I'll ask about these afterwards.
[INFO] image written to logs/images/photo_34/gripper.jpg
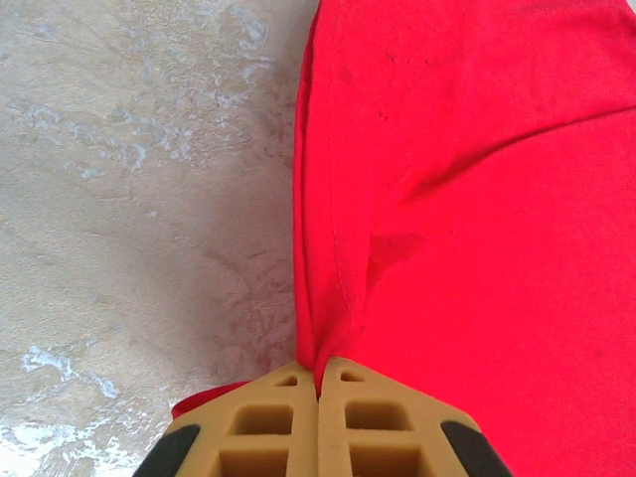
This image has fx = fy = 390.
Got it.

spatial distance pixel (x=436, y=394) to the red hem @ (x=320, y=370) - 0.159 meters.
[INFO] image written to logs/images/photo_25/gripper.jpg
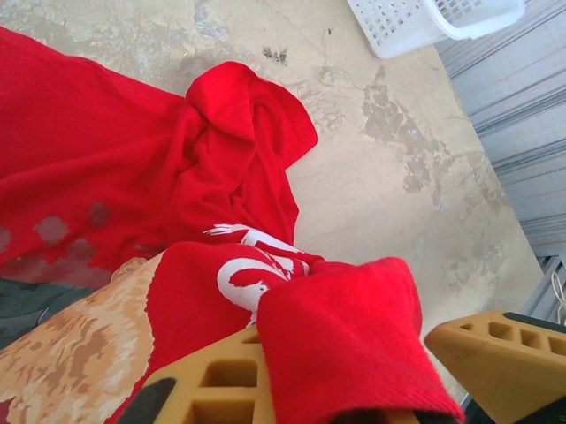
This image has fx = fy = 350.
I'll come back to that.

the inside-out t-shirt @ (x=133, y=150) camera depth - 0.252 meters.
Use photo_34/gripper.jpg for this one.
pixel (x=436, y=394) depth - 0.215 meters.
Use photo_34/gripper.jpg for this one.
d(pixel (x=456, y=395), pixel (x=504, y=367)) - 0.038 meters.
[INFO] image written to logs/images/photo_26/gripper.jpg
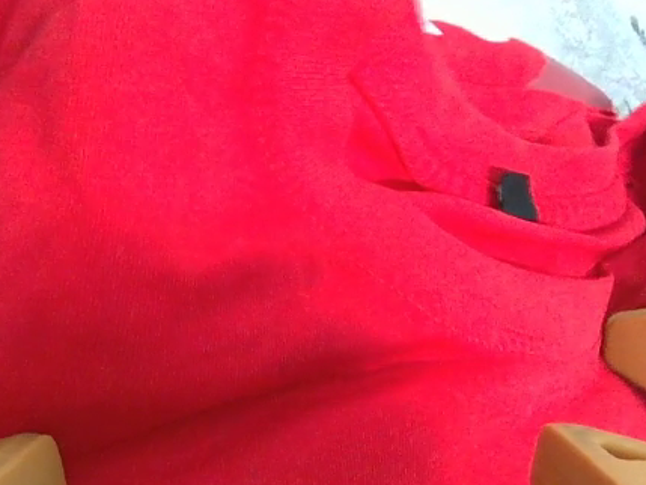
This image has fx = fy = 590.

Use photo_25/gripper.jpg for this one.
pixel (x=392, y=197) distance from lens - 0.406 meters.
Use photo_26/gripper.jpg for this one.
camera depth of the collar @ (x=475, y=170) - 0.155 meters.
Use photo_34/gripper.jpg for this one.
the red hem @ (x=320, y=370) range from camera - 0.084 meters.
